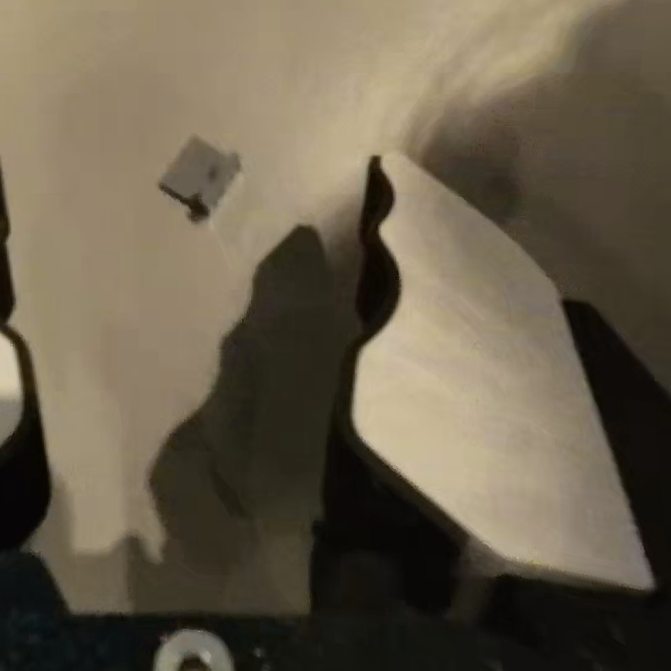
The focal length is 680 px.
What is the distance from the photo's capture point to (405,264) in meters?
0.100

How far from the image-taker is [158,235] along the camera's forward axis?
0.173m

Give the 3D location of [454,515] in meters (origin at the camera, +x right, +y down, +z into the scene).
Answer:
(0.010, 0.016, 0.073)

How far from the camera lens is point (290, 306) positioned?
0.178 m

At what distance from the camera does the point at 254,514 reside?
174 mm

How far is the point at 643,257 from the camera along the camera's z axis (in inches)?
7.52

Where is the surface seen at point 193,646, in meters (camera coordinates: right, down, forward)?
(-0.011, 0.023, 0.056)

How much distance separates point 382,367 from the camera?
8.5cm

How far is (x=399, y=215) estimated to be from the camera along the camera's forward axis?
0.358 ft

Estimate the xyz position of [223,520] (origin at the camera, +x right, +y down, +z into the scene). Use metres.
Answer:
(-0.028, 0.043, 0.173)

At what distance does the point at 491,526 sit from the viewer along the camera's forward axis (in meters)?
0.073

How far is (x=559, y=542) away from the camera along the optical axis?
0.241ft
